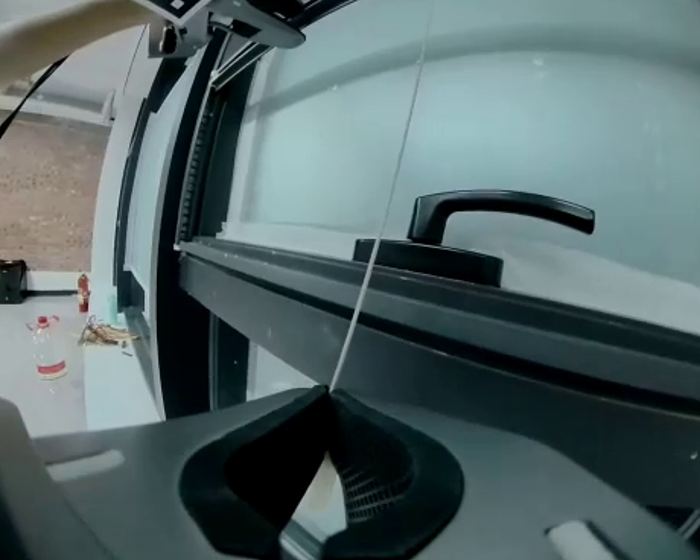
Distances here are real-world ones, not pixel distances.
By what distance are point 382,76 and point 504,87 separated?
0.157m

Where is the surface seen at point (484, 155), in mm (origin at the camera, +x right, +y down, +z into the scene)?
(135, -120, 196)

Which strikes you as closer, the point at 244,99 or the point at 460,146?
the point at 460,146

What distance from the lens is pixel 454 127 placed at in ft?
0.690

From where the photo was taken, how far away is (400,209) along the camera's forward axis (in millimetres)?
249

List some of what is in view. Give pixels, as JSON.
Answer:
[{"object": "bottle", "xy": [43, 347]}, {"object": "cord", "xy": [400, 152]}]

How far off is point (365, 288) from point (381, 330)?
0.034 meters

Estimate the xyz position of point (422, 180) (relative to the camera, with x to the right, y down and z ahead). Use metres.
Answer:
(0.079, -0.107, 0.233)

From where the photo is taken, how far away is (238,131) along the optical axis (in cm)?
45.8

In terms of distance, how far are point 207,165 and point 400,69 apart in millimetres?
466

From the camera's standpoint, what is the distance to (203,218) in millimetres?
471

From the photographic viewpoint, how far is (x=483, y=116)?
0.192m

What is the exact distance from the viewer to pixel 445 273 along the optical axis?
168 mm

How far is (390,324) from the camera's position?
0.163 m

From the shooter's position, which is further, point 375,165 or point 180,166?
point 180,166

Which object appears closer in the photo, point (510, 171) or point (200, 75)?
point (510, 171)

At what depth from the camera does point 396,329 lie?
16.1cm

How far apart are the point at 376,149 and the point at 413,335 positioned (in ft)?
0.739
